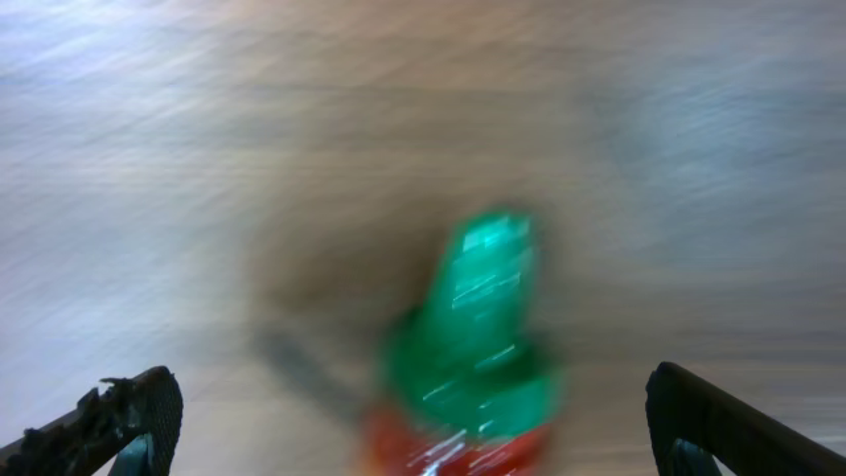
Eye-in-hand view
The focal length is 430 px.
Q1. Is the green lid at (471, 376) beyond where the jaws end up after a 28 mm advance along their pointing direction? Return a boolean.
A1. false

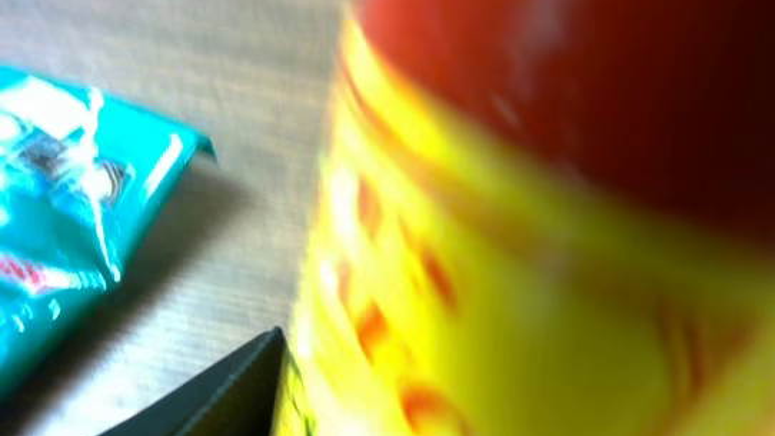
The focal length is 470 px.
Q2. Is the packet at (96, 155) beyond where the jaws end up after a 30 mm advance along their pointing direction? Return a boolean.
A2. true

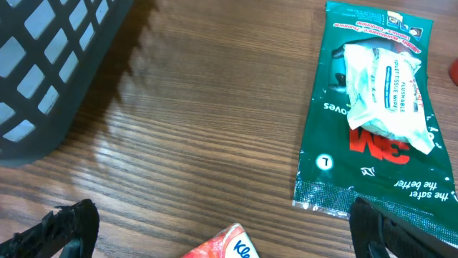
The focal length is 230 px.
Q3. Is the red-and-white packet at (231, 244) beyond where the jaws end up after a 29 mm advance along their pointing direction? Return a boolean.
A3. true

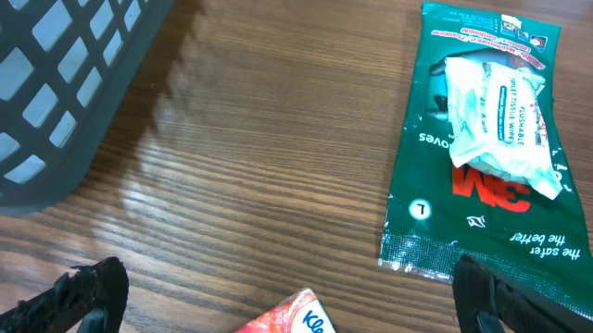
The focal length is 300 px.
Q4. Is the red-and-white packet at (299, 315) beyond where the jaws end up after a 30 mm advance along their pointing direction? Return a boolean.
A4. true

